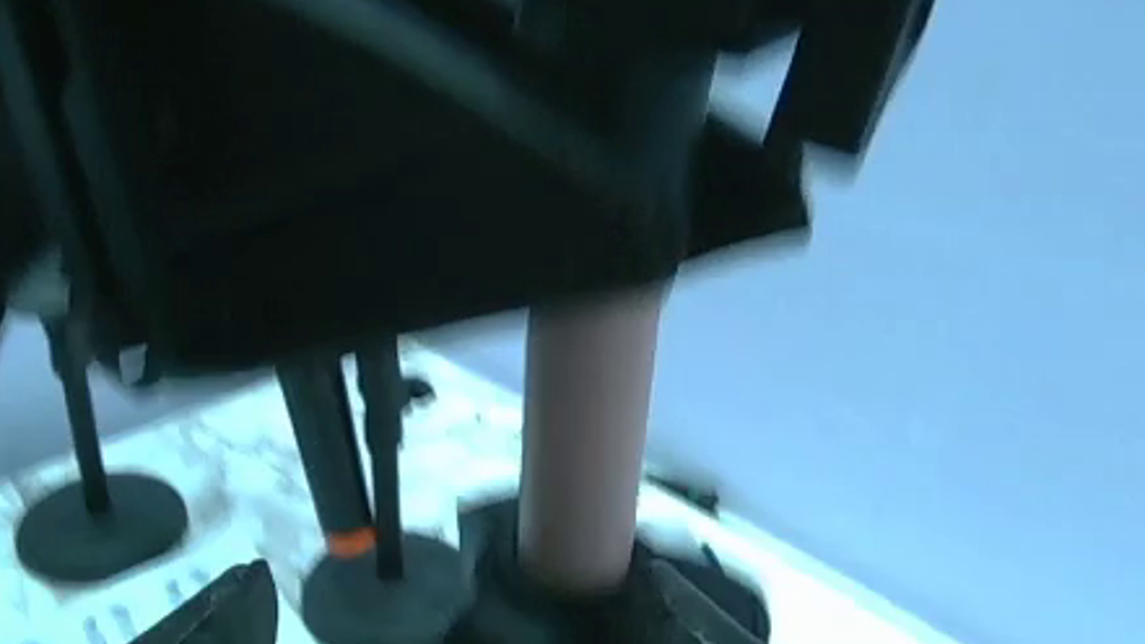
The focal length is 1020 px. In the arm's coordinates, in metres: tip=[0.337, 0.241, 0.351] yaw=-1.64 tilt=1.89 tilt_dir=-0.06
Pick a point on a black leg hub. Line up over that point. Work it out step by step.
Black leg hub: pixel (520, 640)
Going straight down, the gripper lands at: (448, 584)
Gap right in the image ≈ 0.010 m
Gap up in the image ≈ -0.011 m
Image right, in the arm's axes = (cos(yaw), sin(yaw)) = (cos(-1.64), sin(-1.64)) = (-0.069, -0.998)
Image up, in the arm's axes = (-sin(yaw), cos(yaw)) = (0.998, -0.069)
Move = gap right × image right + gap up × image up = 0.010 × (-0.069, -0.998) + (-0.011) × (0.998, -0.069) = (-0.012, -0.009) m
Goal = tip + move = (0.337, 0.241) + (-0.012, -0.009) = (0.325, 0.232) m
Distance to move = √((-0.012)² + (-0.009)²) = 0.015 m
Lined up already (within 0.02 m)? 0.015 < 0.02, so yes
